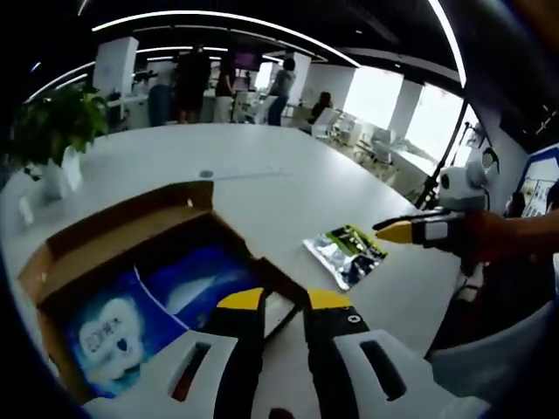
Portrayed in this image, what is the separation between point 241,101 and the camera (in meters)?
4.212

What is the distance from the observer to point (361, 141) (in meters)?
4.310

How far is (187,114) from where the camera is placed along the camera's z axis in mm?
2129

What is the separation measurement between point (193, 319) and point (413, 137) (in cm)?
528.0

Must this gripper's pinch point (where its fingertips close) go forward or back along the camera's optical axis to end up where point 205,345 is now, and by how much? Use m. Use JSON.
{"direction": "back", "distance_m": 0.073}

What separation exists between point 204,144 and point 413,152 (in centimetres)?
452.6

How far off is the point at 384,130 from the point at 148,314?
473.3cm

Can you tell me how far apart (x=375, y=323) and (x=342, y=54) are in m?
6.035

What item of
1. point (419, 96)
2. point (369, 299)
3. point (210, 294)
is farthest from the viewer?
point (419, 96)

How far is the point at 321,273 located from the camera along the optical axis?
28.7 cm

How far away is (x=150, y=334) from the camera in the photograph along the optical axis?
0.336ft

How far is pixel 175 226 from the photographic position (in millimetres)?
178

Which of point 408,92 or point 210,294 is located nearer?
point 210,294

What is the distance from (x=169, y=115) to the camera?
2.080 meters

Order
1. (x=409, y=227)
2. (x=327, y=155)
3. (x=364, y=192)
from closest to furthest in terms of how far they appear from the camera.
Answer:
(x=409, y=227), (x=364, y=192), (x=327, y=155)

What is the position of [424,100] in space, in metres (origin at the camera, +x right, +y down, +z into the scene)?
(3.597, -2.815, 3.175)

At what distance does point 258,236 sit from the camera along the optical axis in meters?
0.324

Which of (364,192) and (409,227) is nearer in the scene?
(409,227)

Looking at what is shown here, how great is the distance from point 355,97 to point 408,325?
600.8cm

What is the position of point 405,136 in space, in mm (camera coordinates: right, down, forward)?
(3154, -1904, 3862)

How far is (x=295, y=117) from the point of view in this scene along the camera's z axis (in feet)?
12.990

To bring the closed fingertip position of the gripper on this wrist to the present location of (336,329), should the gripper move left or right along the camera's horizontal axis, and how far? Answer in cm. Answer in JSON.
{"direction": "right", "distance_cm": 2.3}

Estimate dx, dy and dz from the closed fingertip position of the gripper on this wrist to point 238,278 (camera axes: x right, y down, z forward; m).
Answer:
(-0.047, 0.024, 0.059)

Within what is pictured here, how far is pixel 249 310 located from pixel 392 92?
580.9cm

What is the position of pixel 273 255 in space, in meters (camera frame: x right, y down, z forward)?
(-0.020, 0.076, 0.296)

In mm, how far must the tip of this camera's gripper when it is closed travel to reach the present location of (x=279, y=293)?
61

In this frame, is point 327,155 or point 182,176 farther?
point 327,155
